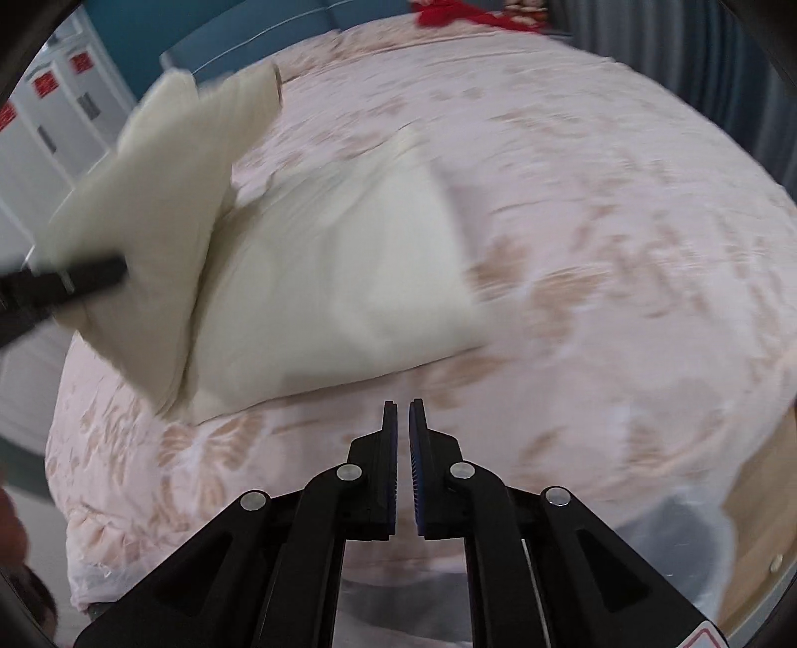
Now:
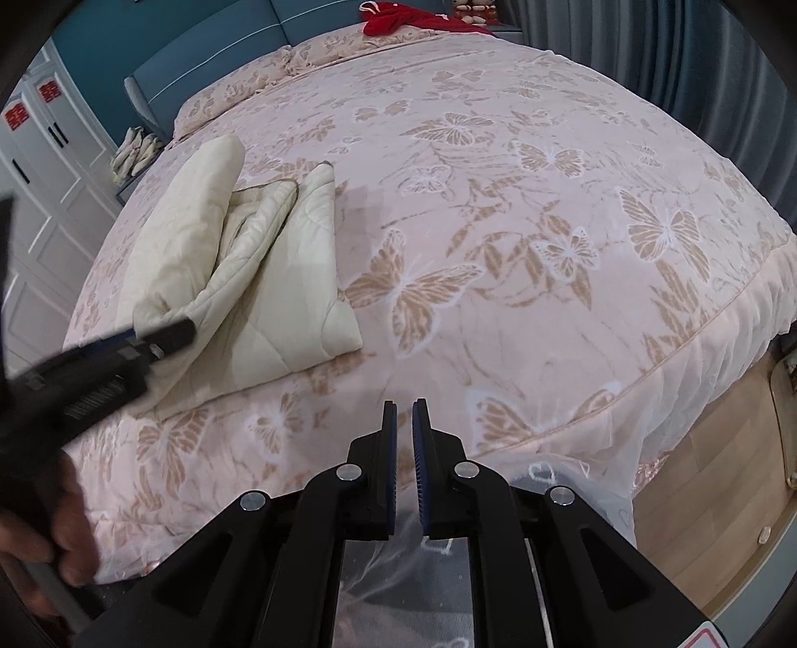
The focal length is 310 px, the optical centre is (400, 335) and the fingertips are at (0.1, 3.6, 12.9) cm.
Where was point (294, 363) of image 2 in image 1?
[393, 359]
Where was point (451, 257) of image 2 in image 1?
[578, 255]
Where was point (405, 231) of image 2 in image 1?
[521, 219]
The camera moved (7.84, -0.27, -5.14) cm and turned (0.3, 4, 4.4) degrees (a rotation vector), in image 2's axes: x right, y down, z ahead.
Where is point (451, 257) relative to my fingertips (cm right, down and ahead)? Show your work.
Match in image 1: (578, 255)
Lens distortion: too large to triangulate
Depth by eye ≈ 28.0 cm
Right of the camera ≈ 4.7 cm
Down from the camera ≈ -7.3 cm
From the fingertips = (right, down, depth) − fingertips = (4.7, -7.3, 28.0) − (0.1, 3.6, 12.9) = (4.6, -10.9, 15.1) cm
Between the fingers? no
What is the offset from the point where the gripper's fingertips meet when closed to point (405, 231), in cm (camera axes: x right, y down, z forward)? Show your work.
Match in image 1: (521, 219)
Lens distortion: too large to triangulate
Depth by eye ≈ 31.0 cm
Right of the camera ≈ 0.6 cm
Down from the camera ≈ -10.9 cm
From the fingertips = (right, down, depth) − fingertips = (0.6, -10.9, 31.0) − (0.1, 3.6, 12.9) = (0.5, -14.5, 18.1) cm
Between the fingers? no
